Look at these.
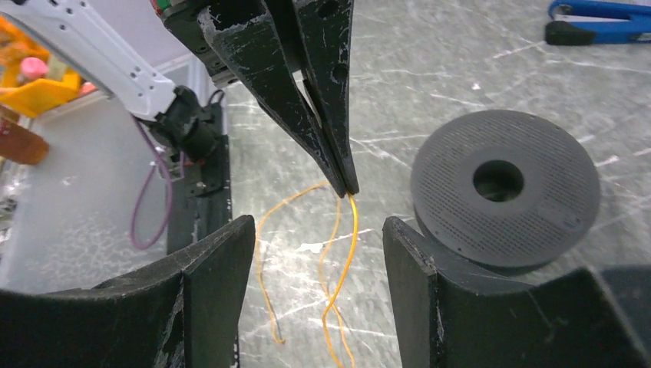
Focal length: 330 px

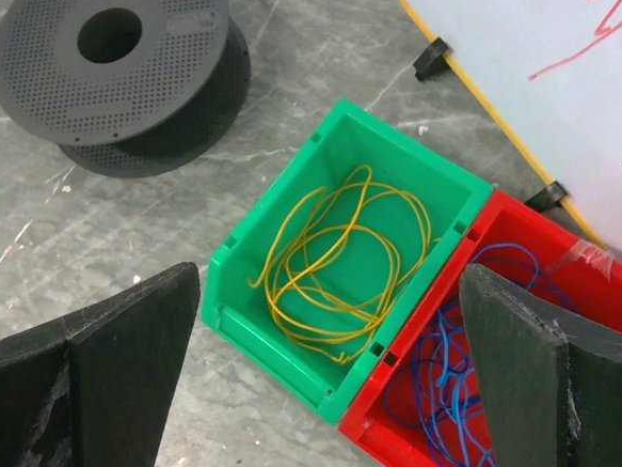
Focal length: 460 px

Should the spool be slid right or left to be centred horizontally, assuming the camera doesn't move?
right

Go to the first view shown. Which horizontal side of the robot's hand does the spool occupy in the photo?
right

